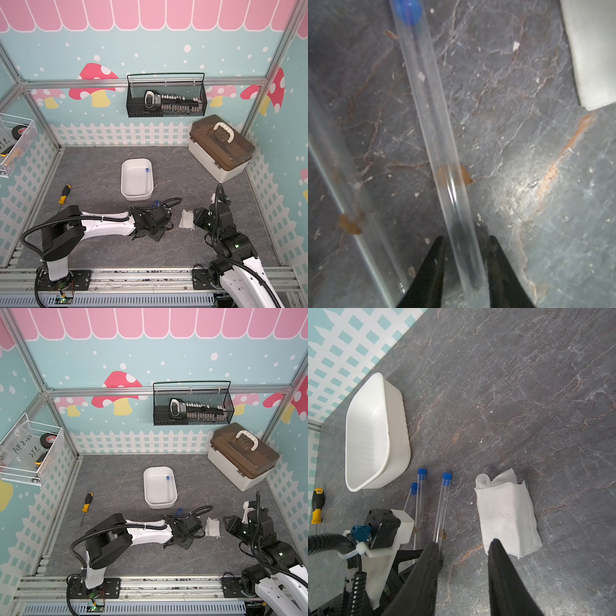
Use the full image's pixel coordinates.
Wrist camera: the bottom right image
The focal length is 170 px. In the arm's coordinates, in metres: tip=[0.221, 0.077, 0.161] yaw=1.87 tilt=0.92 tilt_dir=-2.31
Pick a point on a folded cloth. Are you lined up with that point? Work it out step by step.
Folded cloth: at (506, 516)
Where the gripper would land if lowered vertically: (525, 534)
Error right in the image ≈ -0.017 m
Error up in the image ≈ 0.018 m
Image right, in the arm's axes = (cos(yaw), sin(yaw)) = (cos(1.87), sin(1.87)) = (-0.295, 0.956)
Image up, in the arm's axes = (-sin(yaw), cos(yaw)) = (-0.956, -0.295)
Move = error right × image right + error up × image up = -0.017 × (-0.295, 0.956) + 0.018 × (-0.956, -0.295) = (-0.012, -0.022) m
New position = tip + move = (0.221, 0.077) + (-0.012, -0.022) = (0.209, 0.055) m
Distance to move = √((-0.012)² + (-0.022)²) = 0.025 m
Lined up (within 0.02 m)? 0.025 ≥ 0.02, so no
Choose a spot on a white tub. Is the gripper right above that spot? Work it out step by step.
White tub: at (397, 428)
Where the gripper would land if lowered vertically: (525, 534)
Error right in the image ≈ -0.237 m
Error up in the image ≈ 0.179 m
Image right, in the arm's axes = (cos(yaw), sin(yaw)) = (cos(1.87), sin(1.87)) = (-0.295, 0.956)
Image up, in the arm's axes = (-sin(yaw), cos(yaw)) = (-0.956, -0.295)
Move = error right × image right + error up × image up = -0.237 × (-0.295, 0.956) + 0.179 × (-0.956, -0.295) = (-0.101, -0.279) m
New position = tip + move = (0.221, 0.077) + (-0.101, -0.279) = (0.120, -0.202) m
Distance to move = √((-0.101)² + (-0.279)²) = 0.297 m
Lined up (within 0.02 m)? 0.297 ≥ 0.02, so no
